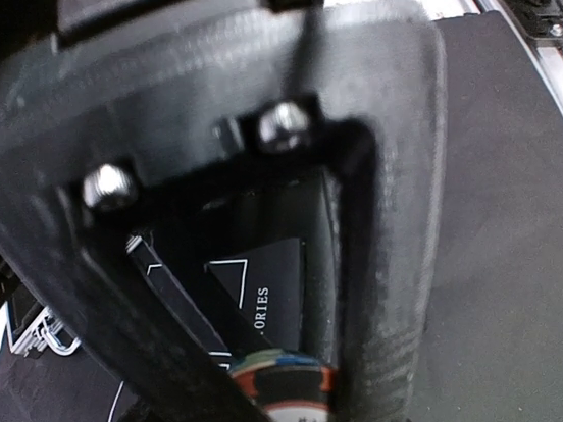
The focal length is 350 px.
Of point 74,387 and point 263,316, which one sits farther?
point 74,387

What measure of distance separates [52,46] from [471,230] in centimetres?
22.2

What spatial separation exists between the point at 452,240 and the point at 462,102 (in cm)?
12.0

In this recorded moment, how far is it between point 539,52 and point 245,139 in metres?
0.348

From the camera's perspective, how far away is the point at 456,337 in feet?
0.557

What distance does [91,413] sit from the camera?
8.81 inches

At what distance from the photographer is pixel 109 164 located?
0.034 m

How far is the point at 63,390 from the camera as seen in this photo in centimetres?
24.4

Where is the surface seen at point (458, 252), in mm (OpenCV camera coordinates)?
(108, 25, 193)

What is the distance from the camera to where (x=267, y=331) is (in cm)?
21.3

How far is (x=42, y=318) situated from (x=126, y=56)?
328 mm

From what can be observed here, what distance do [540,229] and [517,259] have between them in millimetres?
26

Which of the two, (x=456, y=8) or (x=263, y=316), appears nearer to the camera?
(x=263, y=316)

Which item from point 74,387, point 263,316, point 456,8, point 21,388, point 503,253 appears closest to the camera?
point 503,253

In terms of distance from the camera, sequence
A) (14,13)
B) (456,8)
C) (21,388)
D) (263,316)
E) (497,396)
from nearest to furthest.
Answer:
1. (14,13)
2. (497,396)
3. (263,316)
4. (21,388)
5. (456,8)

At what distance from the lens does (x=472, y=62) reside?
0.259m

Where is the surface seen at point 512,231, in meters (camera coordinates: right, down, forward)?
(0.144, 0.012, 0.184)

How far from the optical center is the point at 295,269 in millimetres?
230

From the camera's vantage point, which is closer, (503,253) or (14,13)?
(14,13)

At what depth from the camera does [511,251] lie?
0.180m

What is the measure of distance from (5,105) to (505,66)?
334 mm

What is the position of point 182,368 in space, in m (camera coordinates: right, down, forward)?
(-0.013, 0.020, 0.040)

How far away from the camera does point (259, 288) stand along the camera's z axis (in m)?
0.232
